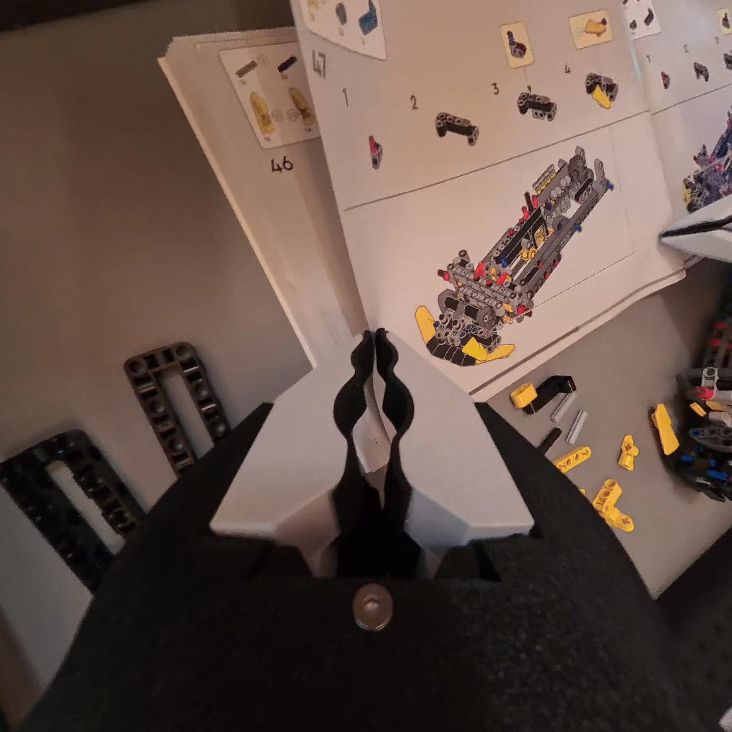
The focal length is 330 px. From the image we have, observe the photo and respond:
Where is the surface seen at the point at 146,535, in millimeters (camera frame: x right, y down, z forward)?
(-41, 32, 63)

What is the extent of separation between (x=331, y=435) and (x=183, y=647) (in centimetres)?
4.8

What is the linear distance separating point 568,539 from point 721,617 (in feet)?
1.040

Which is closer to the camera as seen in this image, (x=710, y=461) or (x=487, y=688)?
(x=487, y=688)

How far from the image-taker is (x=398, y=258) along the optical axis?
0.534ft

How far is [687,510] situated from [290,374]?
32.3 cm

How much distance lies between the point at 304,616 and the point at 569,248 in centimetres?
22.8

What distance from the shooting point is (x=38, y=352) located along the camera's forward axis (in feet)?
0.401

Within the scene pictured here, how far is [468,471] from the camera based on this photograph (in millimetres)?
75

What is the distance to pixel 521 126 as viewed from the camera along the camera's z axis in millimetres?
184

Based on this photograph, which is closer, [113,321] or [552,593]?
[552,593]

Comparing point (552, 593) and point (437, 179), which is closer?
point (552, 593)

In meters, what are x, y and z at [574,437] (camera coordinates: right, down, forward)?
(0.132, 0.046, 0.204)

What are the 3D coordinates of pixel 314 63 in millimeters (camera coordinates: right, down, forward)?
(-19, -117, 133)

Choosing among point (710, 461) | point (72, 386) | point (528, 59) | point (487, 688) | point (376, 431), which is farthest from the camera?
point (710, 461)

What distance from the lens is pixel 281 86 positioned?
0.150m

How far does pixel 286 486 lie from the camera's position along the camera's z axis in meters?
0.072

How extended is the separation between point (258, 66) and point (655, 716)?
216mm

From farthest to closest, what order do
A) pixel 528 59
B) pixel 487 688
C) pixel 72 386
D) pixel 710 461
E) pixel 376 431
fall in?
pixel 710 461, pixel 528 59, pixel 376 431, pixel 72 386, pixel 487 688

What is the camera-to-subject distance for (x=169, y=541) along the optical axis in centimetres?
6.2

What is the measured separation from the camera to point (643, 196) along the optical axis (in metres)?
0.220

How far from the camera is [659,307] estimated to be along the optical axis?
23.9cm

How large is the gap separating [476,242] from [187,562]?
0.591 ft
